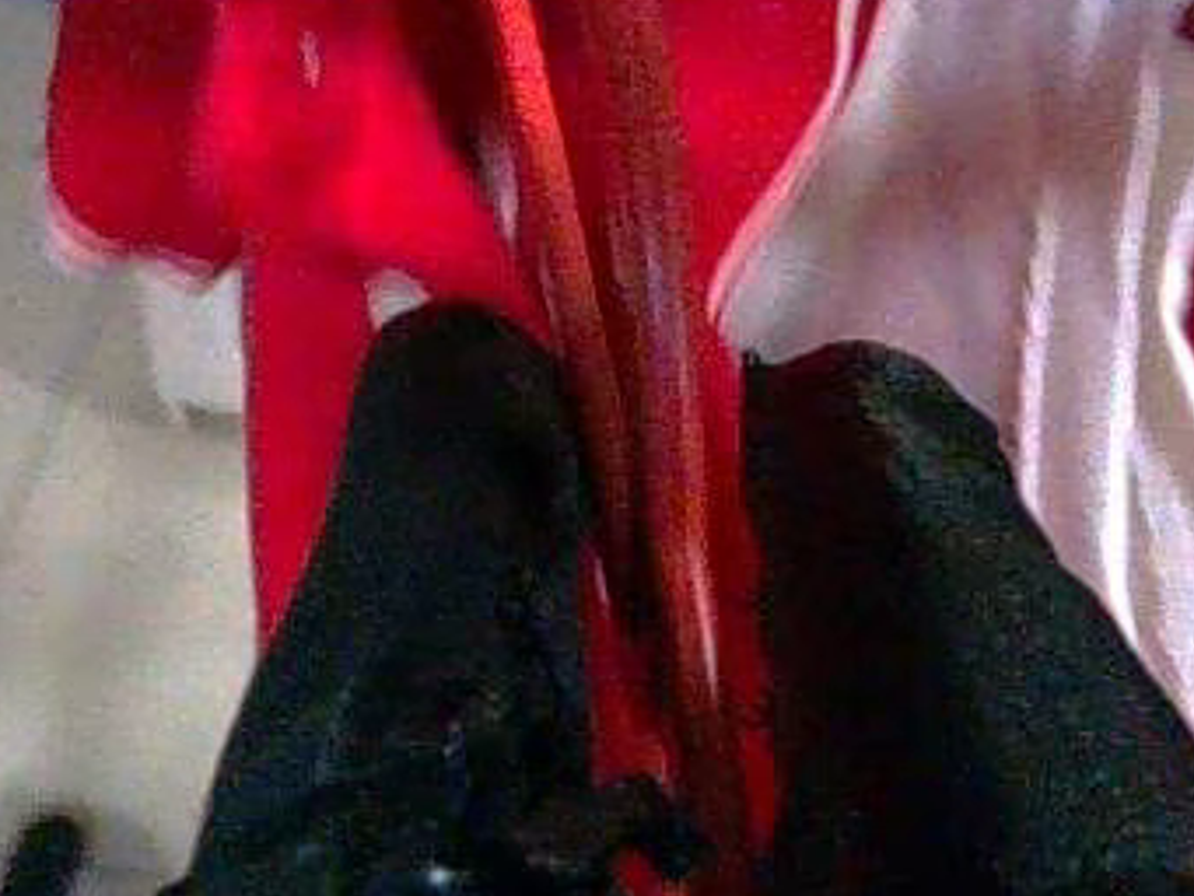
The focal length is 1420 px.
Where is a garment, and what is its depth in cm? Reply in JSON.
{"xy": [1013, 859], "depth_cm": 5.8}
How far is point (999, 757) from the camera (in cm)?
6.1
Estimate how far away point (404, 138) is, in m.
0.110
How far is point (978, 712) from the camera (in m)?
0.062
